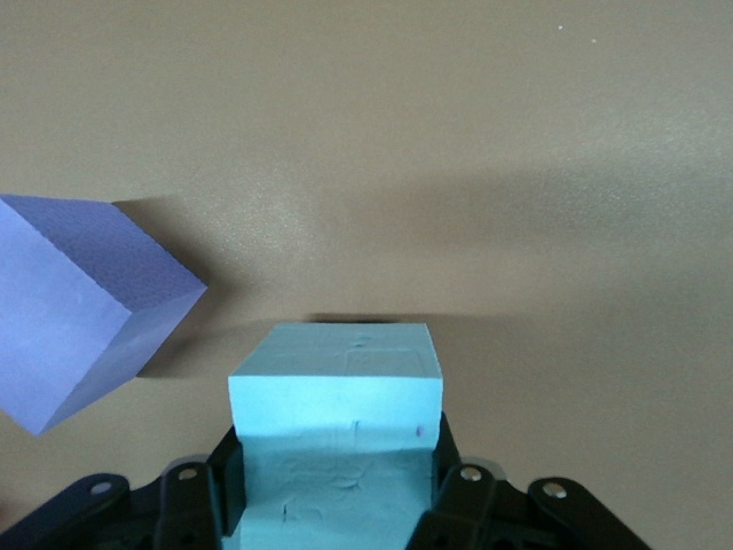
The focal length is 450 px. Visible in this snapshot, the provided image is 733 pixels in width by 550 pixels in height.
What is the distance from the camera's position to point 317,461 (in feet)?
0.43

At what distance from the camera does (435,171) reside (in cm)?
19.1

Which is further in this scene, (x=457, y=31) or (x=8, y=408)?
(x=457, y=31)

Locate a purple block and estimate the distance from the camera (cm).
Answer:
(79, 304), 14.8 cm

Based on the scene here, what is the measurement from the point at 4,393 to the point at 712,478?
29.3 centimetres

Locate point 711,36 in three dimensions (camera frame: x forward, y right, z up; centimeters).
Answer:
(17.7, 13.7, 9.8)

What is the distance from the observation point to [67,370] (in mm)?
151

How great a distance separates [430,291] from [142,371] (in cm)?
14.3

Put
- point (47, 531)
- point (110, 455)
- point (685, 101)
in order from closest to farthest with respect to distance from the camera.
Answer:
point (47, 531) < point (685, 101) < point (110, 455)

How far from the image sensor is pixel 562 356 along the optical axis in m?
0.20

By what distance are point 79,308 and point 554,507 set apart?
0.15 meters

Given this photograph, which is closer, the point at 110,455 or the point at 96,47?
the point at 96,47

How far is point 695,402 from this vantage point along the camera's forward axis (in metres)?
0.20

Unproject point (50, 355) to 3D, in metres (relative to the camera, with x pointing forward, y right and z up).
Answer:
(0.151, -0.110, -0.026)

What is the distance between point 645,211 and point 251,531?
19.4cm

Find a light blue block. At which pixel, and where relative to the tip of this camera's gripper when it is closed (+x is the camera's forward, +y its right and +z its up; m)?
(336, 400), offset (-0.037, 0.001, 0.028)

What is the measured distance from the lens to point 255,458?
0.432ft

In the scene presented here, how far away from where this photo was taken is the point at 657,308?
0.19m

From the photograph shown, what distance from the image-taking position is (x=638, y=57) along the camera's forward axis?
0.18 m
